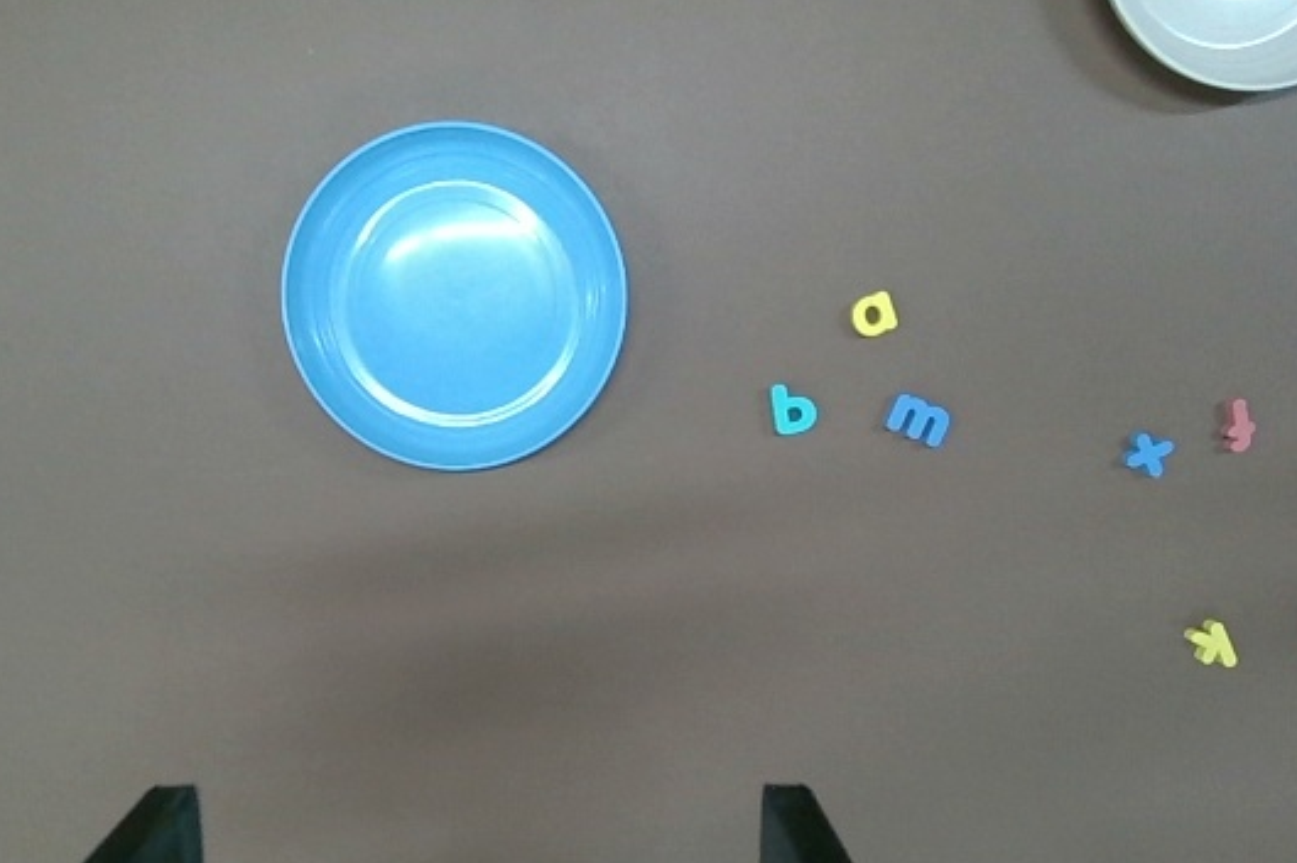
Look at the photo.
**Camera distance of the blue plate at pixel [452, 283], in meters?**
Around 0.562 m

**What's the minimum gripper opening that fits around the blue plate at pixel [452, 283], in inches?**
Around 7.8 in

